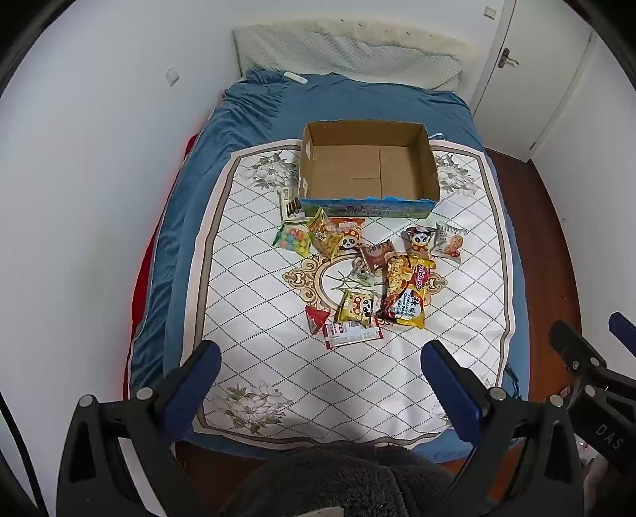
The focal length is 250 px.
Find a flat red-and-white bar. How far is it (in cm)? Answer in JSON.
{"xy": [351, 333], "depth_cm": 52.5}
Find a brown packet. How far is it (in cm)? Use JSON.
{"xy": [378, 252], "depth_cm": 58.2}
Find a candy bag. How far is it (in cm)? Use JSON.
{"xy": [291, 239], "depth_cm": 59.1}
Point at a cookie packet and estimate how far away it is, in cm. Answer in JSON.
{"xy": [448, 242], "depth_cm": 55.2}
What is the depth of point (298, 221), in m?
0.608
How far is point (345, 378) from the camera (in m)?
0.492
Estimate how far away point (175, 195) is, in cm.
84.1
